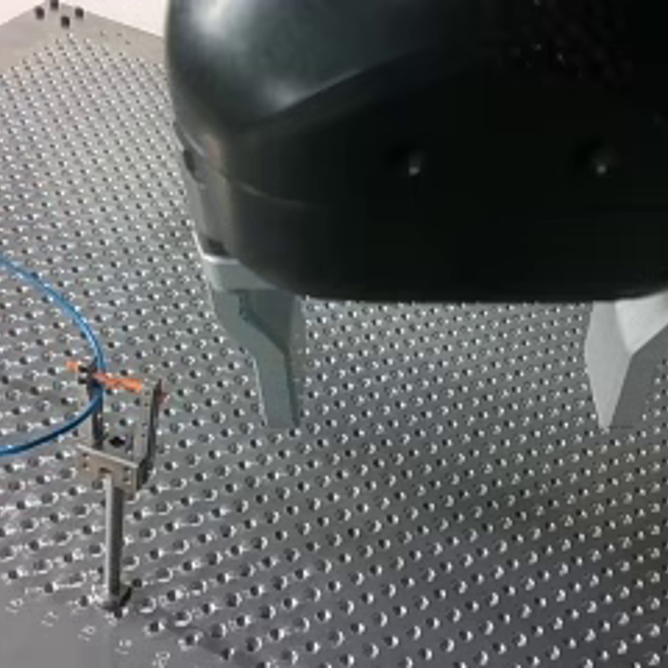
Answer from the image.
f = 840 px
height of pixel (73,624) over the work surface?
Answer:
0.0 centimetres
